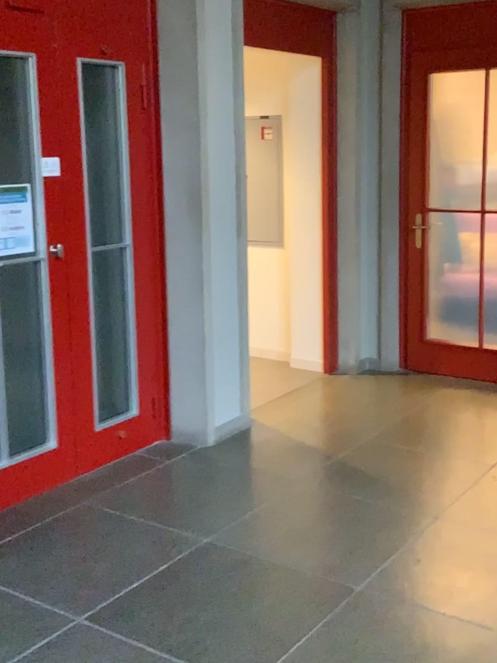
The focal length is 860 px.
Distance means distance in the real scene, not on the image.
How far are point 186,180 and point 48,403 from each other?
128 centimetres

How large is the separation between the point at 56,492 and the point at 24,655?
129 centimetres

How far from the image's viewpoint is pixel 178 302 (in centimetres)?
446

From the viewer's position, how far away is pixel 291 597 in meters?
3.05

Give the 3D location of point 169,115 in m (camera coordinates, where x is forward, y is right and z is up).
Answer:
(4.21, -0.39, 1.06)

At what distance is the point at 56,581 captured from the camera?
125 inches

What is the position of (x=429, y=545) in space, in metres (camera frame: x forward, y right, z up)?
(3.40, 0.70, -0.83)

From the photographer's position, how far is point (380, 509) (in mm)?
3740

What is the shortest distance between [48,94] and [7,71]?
23 cm

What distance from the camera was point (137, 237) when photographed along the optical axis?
4380 millimetres

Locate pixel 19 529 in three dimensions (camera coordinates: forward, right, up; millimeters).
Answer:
(3604, -923, -795)

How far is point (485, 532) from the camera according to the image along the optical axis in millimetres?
3486

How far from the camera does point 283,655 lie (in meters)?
2.73

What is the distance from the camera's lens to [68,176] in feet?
12.9

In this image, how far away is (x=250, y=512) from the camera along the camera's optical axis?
3727 mm
